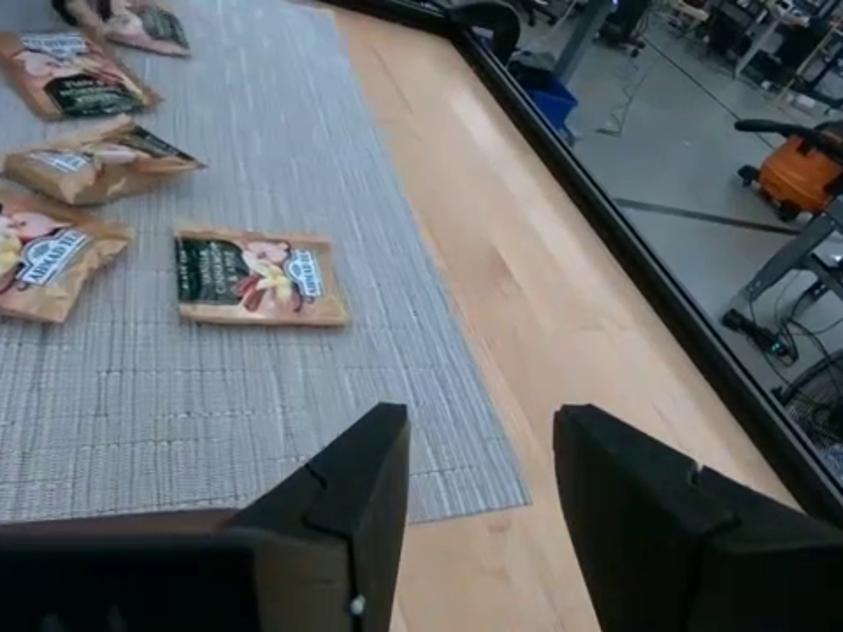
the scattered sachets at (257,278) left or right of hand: Left.
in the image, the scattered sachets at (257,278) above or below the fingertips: Above.
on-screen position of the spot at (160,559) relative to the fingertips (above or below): Below.
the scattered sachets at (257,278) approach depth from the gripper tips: 0.159 m.
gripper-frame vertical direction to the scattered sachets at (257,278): Down.
